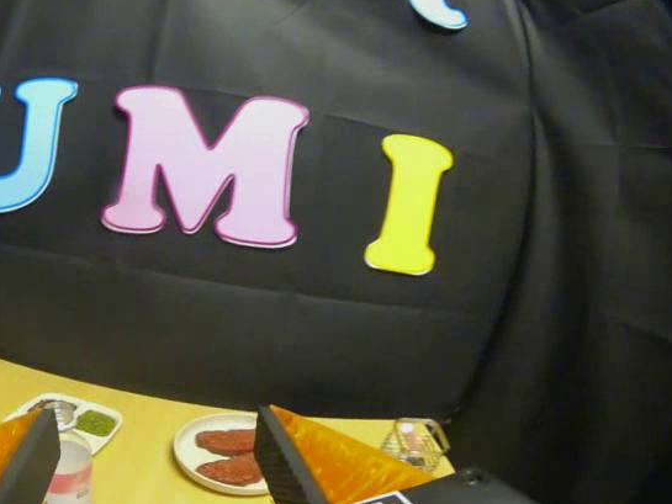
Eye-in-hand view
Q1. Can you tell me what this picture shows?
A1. A gripper with orange pads reaches over a light wooden table holding dishes and a few small items, in front of a black cloth decorated with colourful letters.

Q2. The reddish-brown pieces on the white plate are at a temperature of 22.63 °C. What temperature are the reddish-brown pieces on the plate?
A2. 22.63 °C

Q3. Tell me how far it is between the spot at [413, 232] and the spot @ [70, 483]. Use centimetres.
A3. ~69.6 centimeters

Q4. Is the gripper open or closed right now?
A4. It's open.

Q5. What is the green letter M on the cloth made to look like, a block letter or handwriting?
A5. A block letter, but it's pink, not green.

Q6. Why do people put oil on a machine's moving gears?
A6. Oil reduces friction and wear so the gears turn smoothly.

